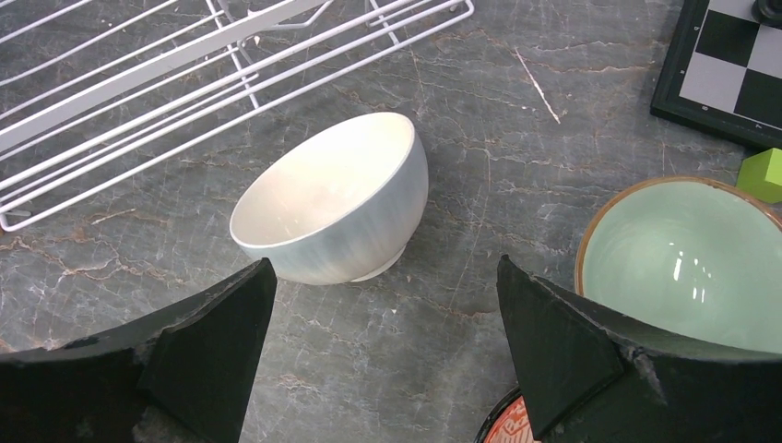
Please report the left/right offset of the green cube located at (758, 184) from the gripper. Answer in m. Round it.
Close to 0.24m to the right.
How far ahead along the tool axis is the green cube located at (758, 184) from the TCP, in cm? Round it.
10cm in the pointing direction.
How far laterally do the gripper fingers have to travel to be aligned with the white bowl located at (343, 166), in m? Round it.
Around 0.03m to the left.
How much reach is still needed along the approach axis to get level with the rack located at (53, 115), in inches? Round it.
About 3in, forward only.
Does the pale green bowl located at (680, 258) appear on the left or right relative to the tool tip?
It's right for the pale green bowl located at (680, 258).
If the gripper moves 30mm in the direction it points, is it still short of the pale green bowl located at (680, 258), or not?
Yep.
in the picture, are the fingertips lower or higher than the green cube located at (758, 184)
In the picture, the fingertips appear lower than the green cube located at (758, 184).
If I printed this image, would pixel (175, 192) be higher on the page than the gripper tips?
Yep.
